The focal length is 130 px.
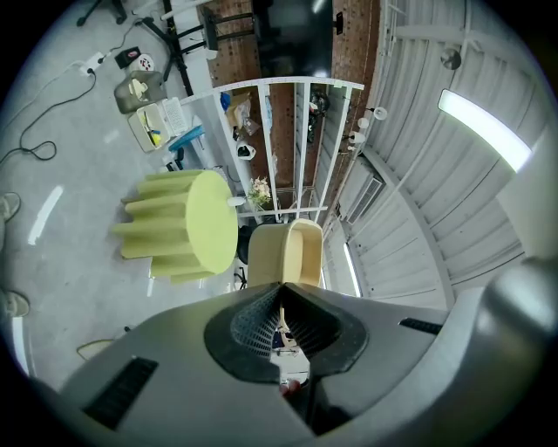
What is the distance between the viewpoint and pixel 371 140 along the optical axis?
204.8 cm

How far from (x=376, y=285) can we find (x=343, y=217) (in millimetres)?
1878

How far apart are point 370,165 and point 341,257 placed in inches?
122.95

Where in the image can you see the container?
(288, 252)

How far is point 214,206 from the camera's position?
2.454 feet

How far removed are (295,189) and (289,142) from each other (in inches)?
41.19

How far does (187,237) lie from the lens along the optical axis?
1.639 ft

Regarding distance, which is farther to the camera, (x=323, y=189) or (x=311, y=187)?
(x=311, y=187)

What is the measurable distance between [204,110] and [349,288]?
5.409m

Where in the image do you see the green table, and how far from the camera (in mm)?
(196, 223), 559 mm

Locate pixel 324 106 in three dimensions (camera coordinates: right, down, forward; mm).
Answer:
(519, -1311, 1195)

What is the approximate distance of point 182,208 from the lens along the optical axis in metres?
0.496

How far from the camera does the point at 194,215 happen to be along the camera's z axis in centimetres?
55.1

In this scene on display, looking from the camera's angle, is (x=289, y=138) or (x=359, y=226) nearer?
(x=289, y=138)

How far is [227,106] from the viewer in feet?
3.507

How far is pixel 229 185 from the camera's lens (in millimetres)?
2479

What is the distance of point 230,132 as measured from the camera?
1335mm

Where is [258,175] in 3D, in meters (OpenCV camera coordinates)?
(-0.443, -0.946, 2.672)

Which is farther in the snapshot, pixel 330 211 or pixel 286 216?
pixel 330 211
